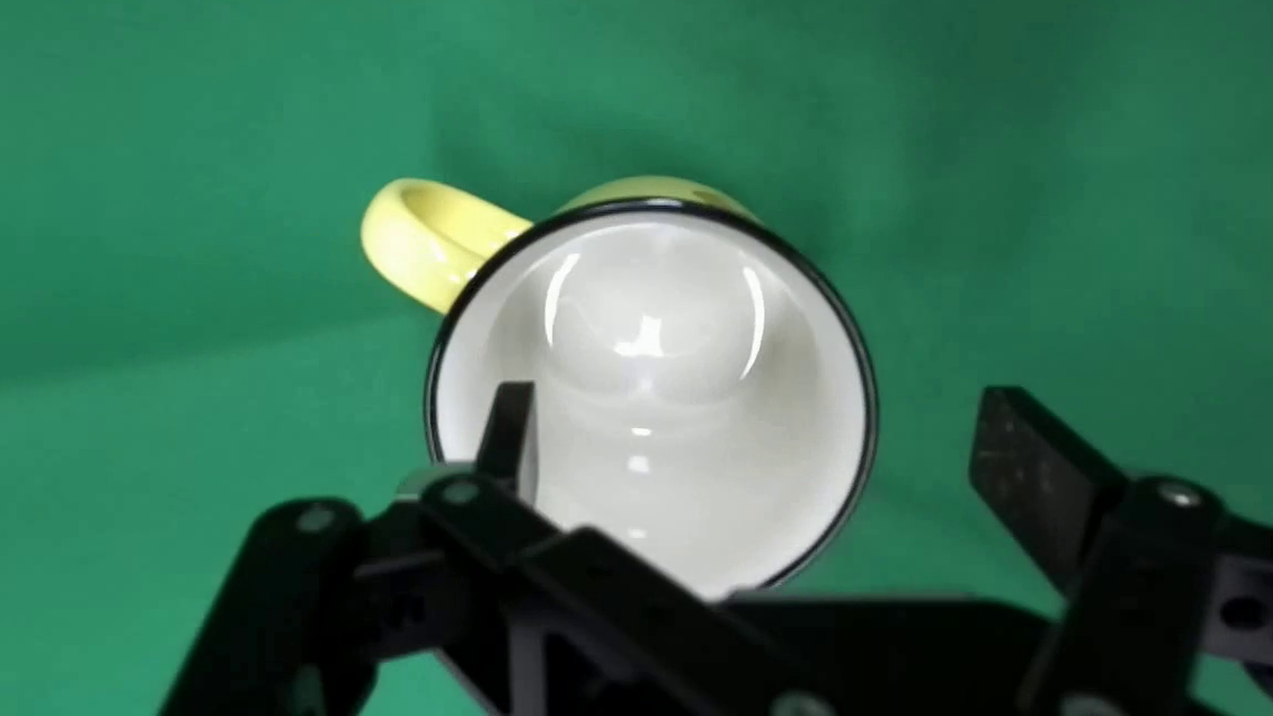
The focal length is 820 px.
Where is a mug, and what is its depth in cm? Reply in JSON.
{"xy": [640, 302], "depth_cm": 23.8}
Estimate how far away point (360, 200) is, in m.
0.252
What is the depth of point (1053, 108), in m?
0.230
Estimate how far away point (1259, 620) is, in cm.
11.3
